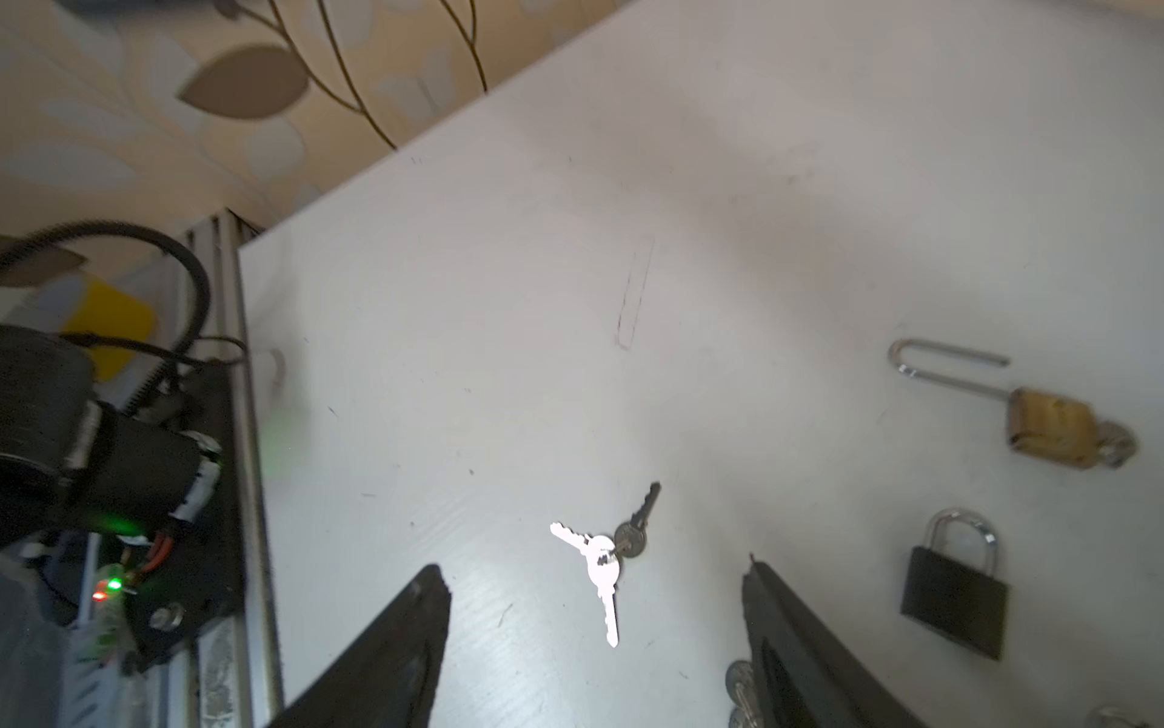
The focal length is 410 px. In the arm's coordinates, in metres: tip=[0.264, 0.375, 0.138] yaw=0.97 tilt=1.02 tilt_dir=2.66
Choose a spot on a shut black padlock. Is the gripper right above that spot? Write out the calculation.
Shut black padlock: pixel (953, 602)
Where the gripper would land: (643, 601)
Gap right in the image ~ 0.130 m
Gap up in the image ~ -0.003 m
Image right, in the arm's axes = (cos(yaw), sin(yaw)) = (cos(0.97), sin(0.97)) = (0.565, 0.825)
Image up, in the arm's axes = (-sin(yaw), cos(yaw)) = (-0.825, 0.565)
Move = gap right * image right + gap up * image up = 0.130 * (0.565, 0.825) + (-0.003) * (-0.825, 0.565) = (0.076, 0.106) m
Goal = tip + move = (0.264, 0.375) + (0.076, 0.106) = (0.340, 0.481) m
Distance to move = sqrt(0.076**2 + 0.106**2) = 0.130 m
Lined up (within 0.02 m)? 0.130 >= 0.02, so no
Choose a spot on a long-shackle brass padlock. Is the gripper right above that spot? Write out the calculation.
Long-shackle brass padlock: pixel (1052, 428)
Where the gripper would land: (643, 601)
Gap right in the image ~ 0.196 m
Gap up in the image ~ 0.061 m
Image right, in the arm's axes = (cos(yaw), sin(yaw)) = (cos(0.97), sin(0.97)) = (0.565, 0.825)
Image up, in the arm's axes = (-sin(yaw), cos(yaw)) = (-0.825, 0.565)
Move = gap right * image right + gap up * image up = 0.196 * (0.565, 0.825) + 0.061 * (-0.825, 0.565) = (0.060, 0.196) m
Goal = tip + move = (0.264, 0.375) + (0.060, 0.196) = (0.324, 0.571) m
Distance to move = sqrt(0.060**2 + 0.196**2) = 0.205 m
Lined up (within 0.02 m)? 0.205 >= 0.02, so no
